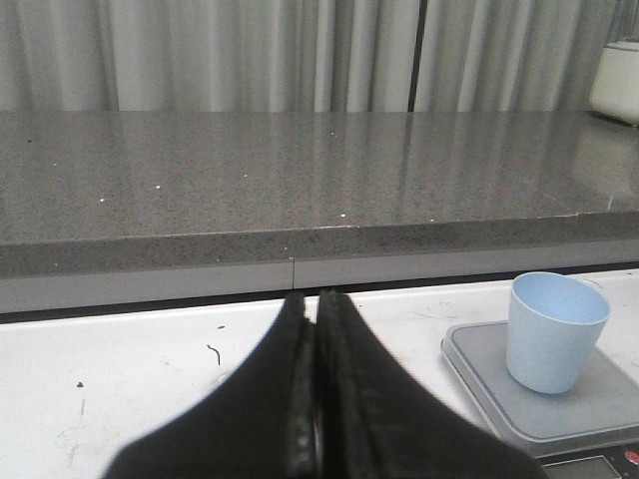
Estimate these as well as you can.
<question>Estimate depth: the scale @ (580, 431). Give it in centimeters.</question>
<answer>Around 38.9 cm</answer>
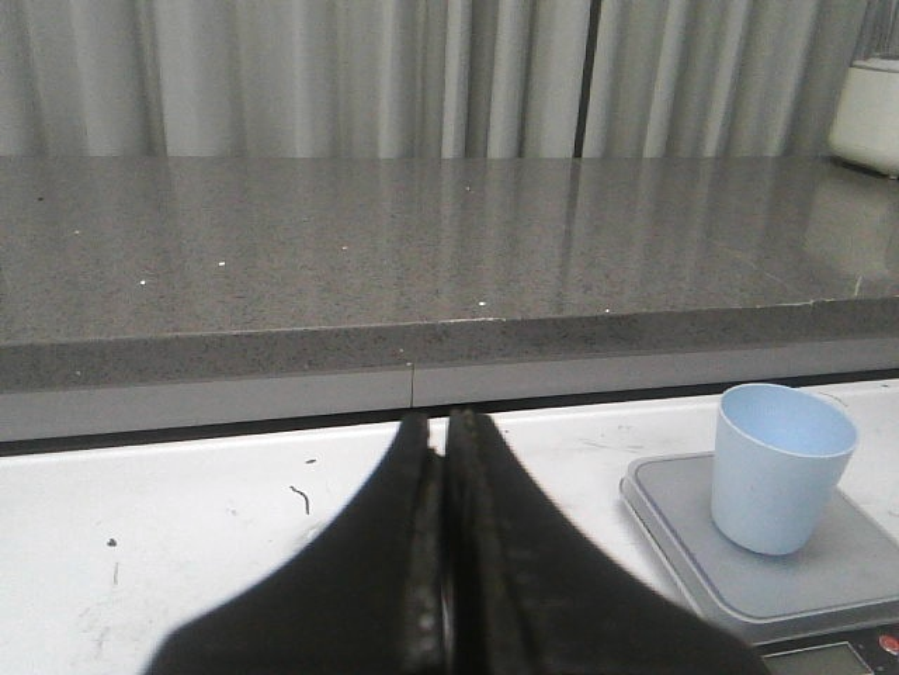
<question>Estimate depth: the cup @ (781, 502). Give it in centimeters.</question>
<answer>Around 39.7 cm</answer>
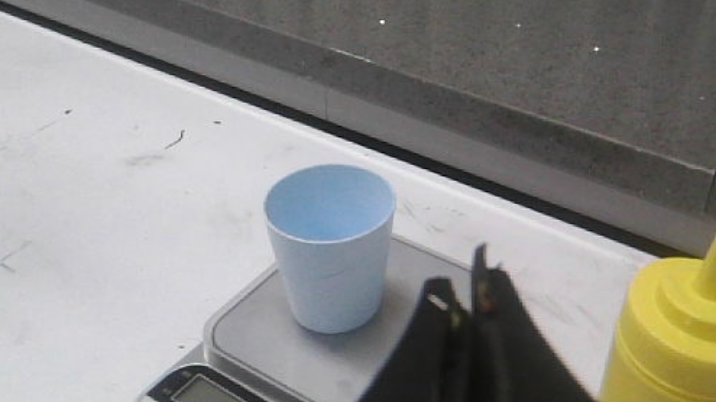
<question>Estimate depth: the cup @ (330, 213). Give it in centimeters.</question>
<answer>Around 43.7 cm</answer>
